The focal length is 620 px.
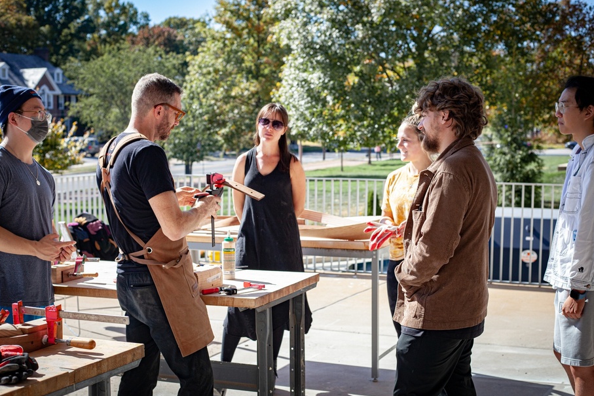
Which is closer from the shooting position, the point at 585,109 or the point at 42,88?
the point at 585,109

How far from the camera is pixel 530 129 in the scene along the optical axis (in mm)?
14779

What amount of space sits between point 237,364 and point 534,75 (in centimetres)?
1294

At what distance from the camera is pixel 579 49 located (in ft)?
46.9

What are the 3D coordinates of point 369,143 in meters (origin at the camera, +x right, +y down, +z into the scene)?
(1.70, -1.28, 14.61)

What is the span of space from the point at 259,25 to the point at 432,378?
67.1ft

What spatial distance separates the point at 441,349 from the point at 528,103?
13064mm

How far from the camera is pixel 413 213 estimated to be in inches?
104

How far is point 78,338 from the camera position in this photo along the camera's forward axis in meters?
2.35

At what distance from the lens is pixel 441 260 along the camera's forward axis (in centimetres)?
245

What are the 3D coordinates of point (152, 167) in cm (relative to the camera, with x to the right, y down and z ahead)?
(-62, -13, 266)

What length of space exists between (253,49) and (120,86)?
552 inches

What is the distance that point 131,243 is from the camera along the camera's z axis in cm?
282

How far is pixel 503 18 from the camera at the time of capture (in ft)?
46.6

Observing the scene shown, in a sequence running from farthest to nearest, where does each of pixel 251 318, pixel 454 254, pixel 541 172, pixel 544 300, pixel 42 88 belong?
1. pixel 42 88
2. pixel 541 172
3. pixel 544 300
4. pixel 251 318
5. pixel 454 254

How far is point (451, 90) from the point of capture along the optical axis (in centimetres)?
255

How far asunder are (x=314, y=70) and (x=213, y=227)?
11.4m

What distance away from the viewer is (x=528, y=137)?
671 inches

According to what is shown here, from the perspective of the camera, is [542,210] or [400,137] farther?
[542,210]

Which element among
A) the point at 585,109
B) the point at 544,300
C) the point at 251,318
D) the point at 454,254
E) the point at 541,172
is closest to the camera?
the point at 454,254

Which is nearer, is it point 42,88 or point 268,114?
point 268,114

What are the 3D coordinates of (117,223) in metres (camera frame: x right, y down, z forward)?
(-0.83, 0.12, 2.86)

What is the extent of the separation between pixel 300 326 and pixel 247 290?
67cm
